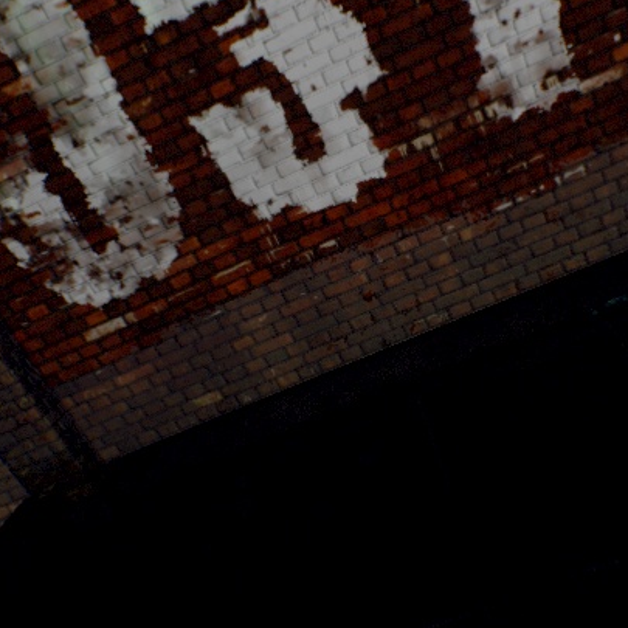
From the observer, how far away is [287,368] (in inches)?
136

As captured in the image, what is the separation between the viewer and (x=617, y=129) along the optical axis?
8.95 feet

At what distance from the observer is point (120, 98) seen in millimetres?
2872

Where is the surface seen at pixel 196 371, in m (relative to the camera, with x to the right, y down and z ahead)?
(-0.78, 0.37, 3.50)

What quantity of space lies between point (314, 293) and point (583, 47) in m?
2.17

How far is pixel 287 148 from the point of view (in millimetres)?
2909

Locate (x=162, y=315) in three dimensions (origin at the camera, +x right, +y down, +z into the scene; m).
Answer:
(-0.98, -0.01, 3.36)

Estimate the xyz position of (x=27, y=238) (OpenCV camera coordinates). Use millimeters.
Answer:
(-1757, -488, 3222)

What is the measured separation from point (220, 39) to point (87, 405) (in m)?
2.56

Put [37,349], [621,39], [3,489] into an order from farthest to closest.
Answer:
1. [3,489]
2. [37,349]
3. [621,39]

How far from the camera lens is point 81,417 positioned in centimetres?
369

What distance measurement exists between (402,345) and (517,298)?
806mm

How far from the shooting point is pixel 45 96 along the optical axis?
114 inches

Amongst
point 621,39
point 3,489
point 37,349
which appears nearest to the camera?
point 621,39

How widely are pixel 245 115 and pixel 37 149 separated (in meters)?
1.24

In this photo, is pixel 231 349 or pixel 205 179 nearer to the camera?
pixel 205 179

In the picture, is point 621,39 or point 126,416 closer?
point 621,39

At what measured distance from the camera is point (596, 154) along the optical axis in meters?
2.79

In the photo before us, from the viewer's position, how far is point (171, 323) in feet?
11.1

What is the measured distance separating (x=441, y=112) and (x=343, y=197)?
0.77m

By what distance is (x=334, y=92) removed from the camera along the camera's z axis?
277 centimetres

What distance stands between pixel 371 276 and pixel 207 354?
48.2 inches

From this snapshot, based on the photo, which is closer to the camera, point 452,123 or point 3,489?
point 452,123
